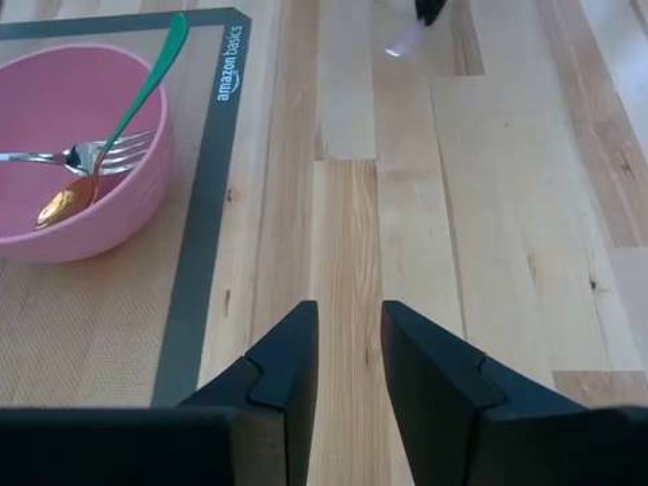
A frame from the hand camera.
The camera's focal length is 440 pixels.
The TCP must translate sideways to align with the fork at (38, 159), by 7.6 in left.
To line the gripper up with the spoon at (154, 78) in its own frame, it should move 4.1 in left and 2.4 in up.
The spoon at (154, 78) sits 8.7 in from the gripper's fingertips.
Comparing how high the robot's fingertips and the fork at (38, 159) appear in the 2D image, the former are lower.
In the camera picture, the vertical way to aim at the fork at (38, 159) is up.
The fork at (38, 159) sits 11.4 in from the camera.
